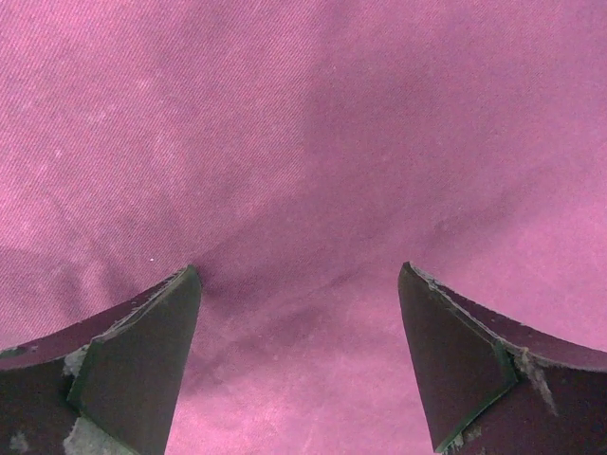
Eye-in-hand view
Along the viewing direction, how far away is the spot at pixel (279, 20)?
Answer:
About 4.6 in.
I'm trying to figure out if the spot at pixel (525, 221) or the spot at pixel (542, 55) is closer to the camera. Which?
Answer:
The spot at pixel (542, 55).
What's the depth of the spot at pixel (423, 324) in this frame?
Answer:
About 4.7 in.
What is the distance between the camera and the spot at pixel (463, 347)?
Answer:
About 3.6 in.
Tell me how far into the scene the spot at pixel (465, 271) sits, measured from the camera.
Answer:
About 7.0 in.
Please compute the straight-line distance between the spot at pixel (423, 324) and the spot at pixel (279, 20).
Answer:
About 3.8 in.
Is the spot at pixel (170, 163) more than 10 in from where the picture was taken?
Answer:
No.
